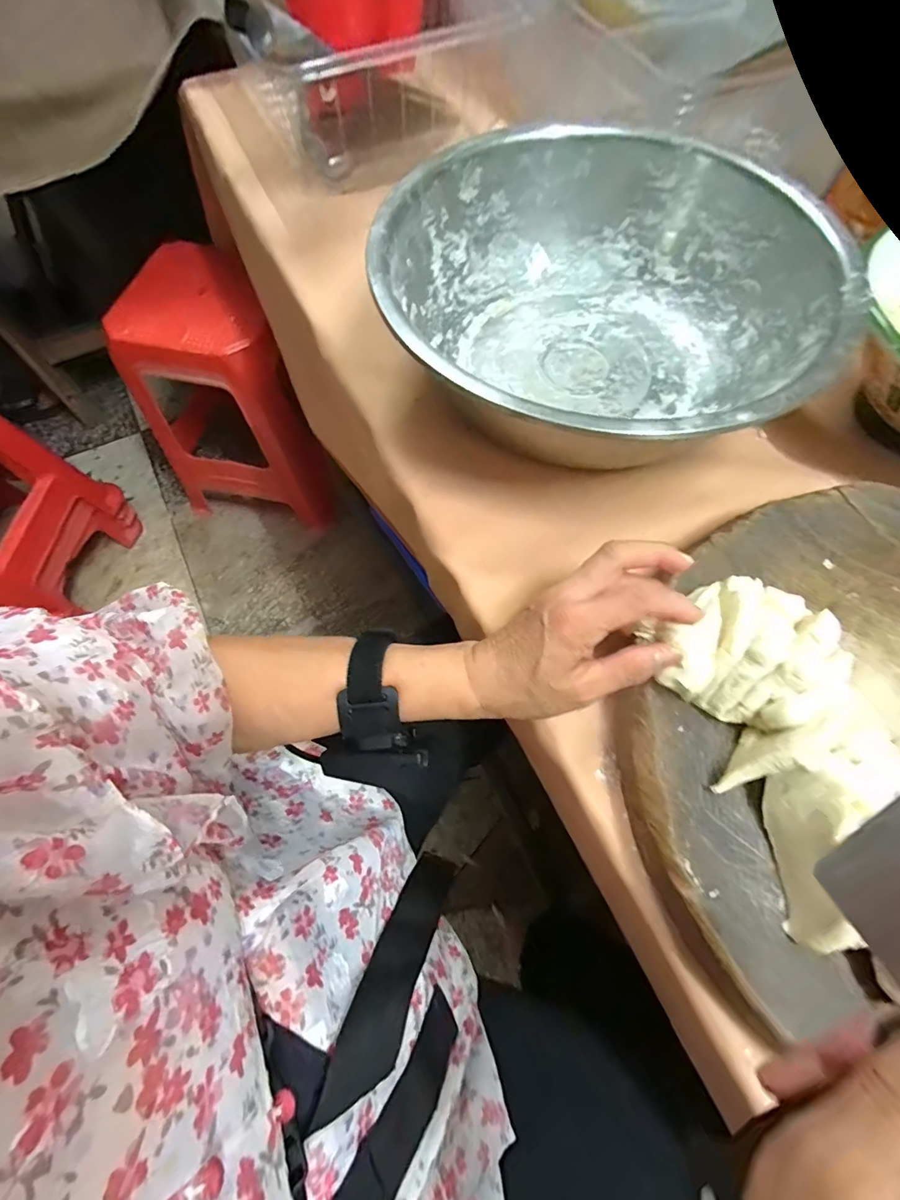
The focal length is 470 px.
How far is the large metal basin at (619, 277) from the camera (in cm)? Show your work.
Edge pixels: (370, 290), (871, 293)
True size: about 42.4 cm
Size in pixels = sqrt((871 - 370)^2 + (293 - 290)^2) = 501 px
Distance from the camera = focal length * true size / size in pixels = 470 * 42.4 / 501 = 39.8 cm
